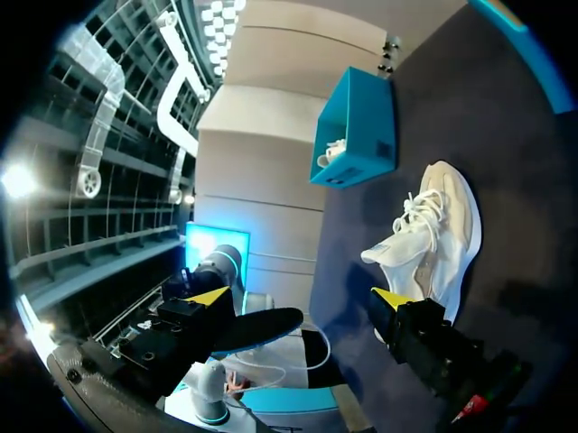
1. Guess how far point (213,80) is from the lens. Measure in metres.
4.682 metres.
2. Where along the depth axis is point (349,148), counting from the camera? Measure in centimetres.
39.0 centimetres.
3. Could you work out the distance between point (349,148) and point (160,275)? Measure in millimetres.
7345 millimetres.
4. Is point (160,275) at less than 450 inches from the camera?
Yes.
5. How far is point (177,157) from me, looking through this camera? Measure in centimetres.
535.4 centimetres.
